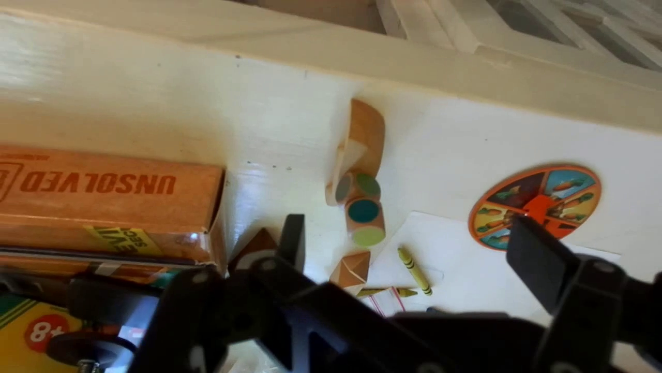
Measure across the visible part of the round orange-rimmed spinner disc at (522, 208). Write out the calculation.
Physical size ≈ 9.3 cm
Edge pixels: (468, 220), (601, 191)
Size in the image = √((601 - 468)² + (220 - 191)²) = 136 px
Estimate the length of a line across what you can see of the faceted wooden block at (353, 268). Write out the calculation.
Physical size ≈ 2.6 cm
Edge pixels: (339, 260), (367, 276)
Size in the image = √((367 - 339)² + (276 - 260)²) = 32 px
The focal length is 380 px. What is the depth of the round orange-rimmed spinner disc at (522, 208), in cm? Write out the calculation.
Depth = focal length × physical size / size in the image = 380 × 9.3 / 136 = 26.0 cm
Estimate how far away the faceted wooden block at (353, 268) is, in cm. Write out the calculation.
Depth = focal length × physical size / size in the image = 380 × 2.6 / 32 = 30.9 cm
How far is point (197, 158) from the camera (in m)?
0.232
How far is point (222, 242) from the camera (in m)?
0.247
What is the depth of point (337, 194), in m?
0.213
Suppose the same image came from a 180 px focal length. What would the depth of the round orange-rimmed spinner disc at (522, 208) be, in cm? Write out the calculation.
Depth = focal length × physical size / size in the image = 180 × 9.3 / 136 = 12.3 cm
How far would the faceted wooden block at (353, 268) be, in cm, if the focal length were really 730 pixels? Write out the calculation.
Depth = focal length × physical size / size in the image = 730 × 2.6 / 32 = 59.3 cm
